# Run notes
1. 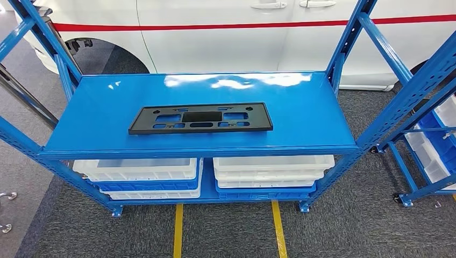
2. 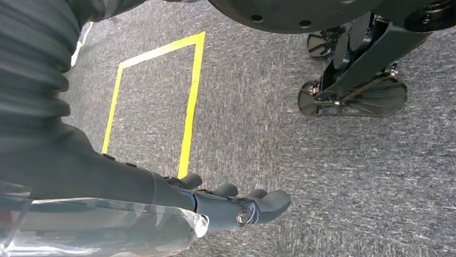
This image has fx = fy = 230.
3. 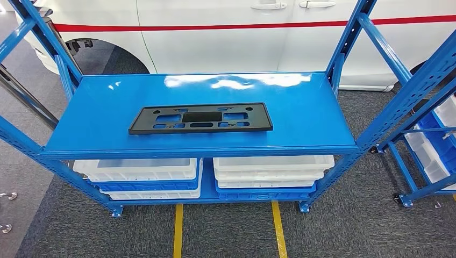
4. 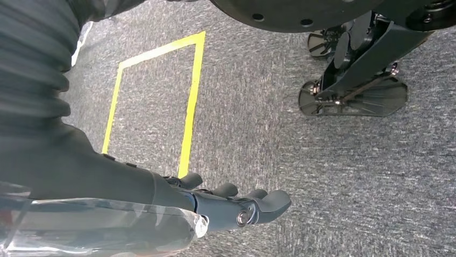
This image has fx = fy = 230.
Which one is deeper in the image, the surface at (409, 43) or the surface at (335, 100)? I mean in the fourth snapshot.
surface at (335, 100)
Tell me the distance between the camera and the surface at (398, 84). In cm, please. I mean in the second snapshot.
57.9
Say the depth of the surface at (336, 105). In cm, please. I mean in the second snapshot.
63.7
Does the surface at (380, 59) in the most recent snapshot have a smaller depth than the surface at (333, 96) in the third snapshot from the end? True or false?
true
